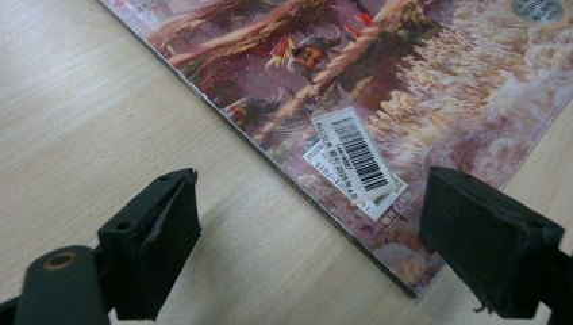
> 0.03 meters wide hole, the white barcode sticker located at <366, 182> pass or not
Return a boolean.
True
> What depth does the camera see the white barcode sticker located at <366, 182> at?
0.108 meters
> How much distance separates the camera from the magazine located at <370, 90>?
0.129 meters
